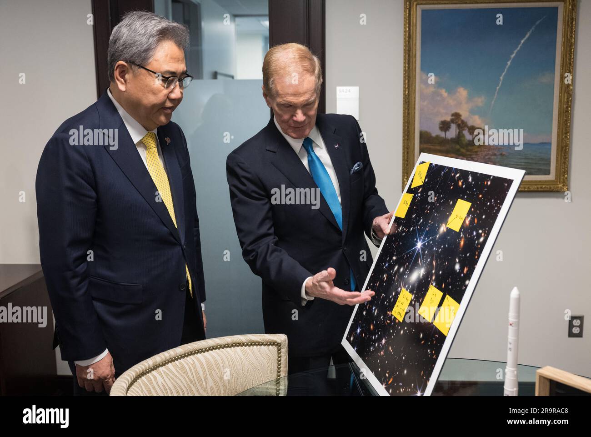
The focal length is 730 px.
Is the man with glasses at (124,213) farther from the camera than the yellow sticky note at (446,314), or is it the other way around? -> The man with glasses.
When you look at this picture and think about how far things are from the camera, which would you say is nearer, the white rocket model or the yellow tie? -> The white rocket model.
Among the eyeglasses and the yellow sticky note at (446,314), which one is larger lengthwise? -> The eyeglasses.
